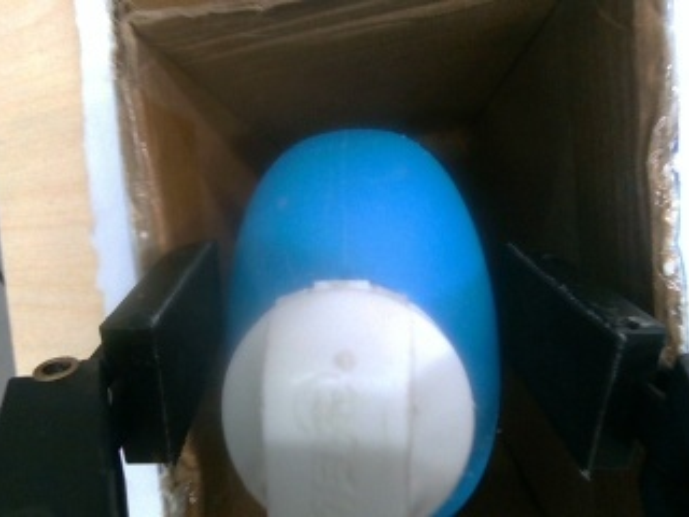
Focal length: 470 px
[INFO] range delta the surface at [216, 113] minus the surface at [619, 222]: 1.1 inches.
[INFO] range to the surface at [612, 453]: 2.9 inches.
[INFO] relative depth the surface at [44, 298] wrt the surface at [255, 22]: 7.4 inches.
[INFO] sensor-to-surface at [556, 80] distance: 5.1 inches.
[INFO] viewer distance to the surface at [153, 235]: 3.2 inches.
[INFO] the surface at [612, 453] / the surface at [153, 235] distance: 3.2 inches.
